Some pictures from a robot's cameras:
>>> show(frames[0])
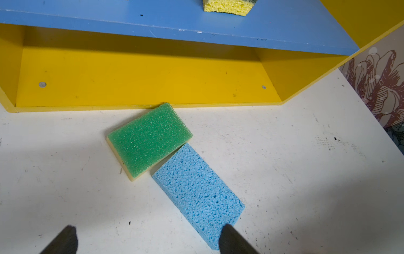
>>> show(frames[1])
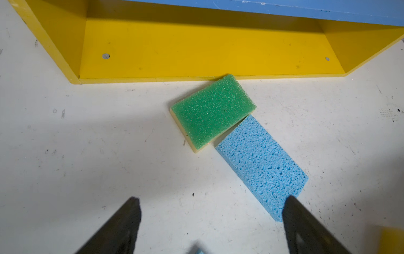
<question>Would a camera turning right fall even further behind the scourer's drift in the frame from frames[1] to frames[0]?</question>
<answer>yes</answer>
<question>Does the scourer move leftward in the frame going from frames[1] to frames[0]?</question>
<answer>yes</answer>
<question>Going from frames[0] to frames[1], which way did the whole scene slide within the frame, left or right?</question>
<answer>right</answer>
